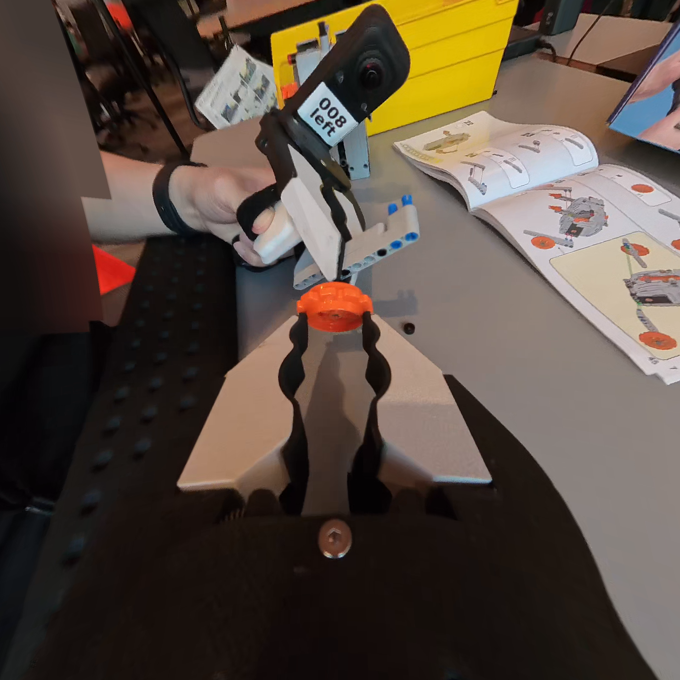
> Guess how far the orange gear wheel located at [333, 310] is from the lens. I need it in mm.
138 millimetres.
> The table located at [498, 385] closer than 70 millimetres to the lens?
Nope.
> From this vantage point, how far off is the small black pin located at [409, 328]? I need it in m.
0.201 metres.
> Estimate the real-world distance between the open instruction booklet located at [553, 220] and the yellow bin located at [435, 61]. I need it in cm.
27.8 centimetres.
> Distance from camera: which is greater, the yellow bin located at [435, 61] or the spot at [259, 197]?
The yellow bin located at [435, 61].
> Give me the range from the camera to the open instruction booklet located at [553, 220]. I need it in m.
0.220 metres.
